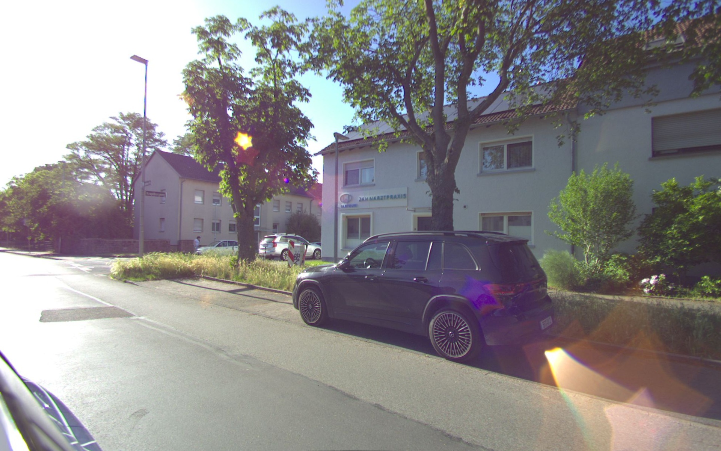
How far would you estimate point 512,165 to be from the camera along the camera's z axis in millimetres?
15419

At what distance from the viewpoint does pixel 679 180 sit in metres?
10.6

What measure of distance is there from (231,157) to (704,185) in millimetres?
14104

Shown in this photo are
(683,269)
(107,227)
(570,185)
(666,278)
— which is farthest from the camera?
(107,227)

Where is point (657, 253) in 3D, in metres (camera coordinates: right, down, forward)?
(8.58, 0.80, 10.62)

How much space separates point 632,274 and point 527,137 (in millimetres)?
6485

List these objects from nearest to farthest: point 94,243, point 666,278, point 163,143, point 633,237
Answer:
point 666,278 < point 633,237 < point 94,243 < point 163,143

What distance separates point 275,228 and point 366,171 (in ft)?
94.9

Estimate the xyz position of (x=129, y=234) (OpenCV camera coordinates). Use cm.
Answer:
(-2225, 100, 3705)

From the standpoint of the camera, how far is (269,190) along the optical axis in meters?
14.4

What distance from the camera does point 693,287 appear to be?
32.8 feet

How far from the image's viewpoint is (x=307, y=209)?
49943 millimetres

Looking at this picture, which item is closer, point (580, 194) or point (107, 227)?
point (580, 194)

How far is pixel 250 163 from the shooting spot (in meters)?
12.5

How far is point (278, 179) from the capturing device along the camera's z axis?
1380 cm

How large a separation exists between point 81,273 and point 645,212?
2185cm

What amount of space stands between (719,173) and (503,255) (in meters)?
11.3

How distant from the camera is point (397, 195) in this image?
1824cm

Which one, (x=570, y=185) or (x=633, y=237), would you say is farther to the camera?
(x=570, y=185)

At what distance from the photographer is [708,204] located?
999cm

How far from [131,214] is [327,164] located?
34.9m

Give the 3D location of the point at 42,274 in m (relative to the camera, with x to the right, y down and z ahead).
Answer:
(-12.80, 1.99, 15.36)

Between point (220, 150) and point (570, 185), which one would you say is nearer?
point (220, 150)
